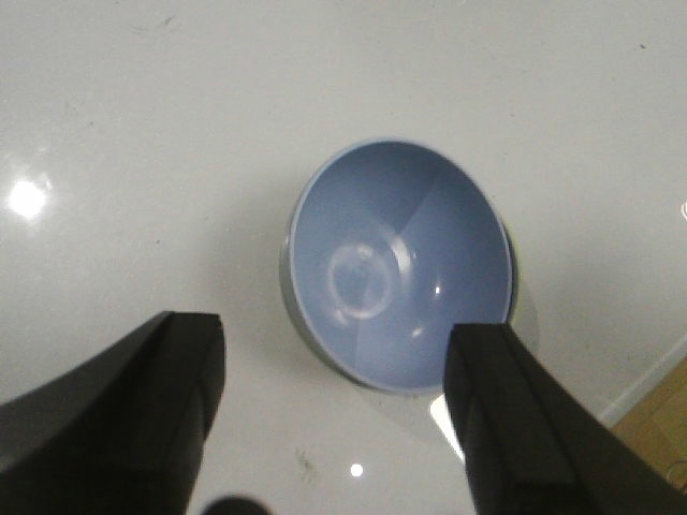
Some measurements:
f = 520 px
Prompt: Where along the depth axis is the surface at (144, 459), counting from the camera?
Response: ~7.6 centimetres

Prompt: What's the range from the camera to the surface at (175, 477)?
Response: ~8.2 centimetres

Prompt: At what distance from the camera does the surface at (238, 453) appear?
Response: ~30.2 centimetres

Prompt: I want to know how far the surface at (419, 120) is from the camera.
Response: ~37.7 centimetres

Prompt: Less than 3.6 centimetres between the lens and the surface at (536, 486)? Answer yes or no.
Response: no

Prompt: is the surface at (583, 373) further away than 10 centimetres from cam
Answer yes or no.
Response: yes

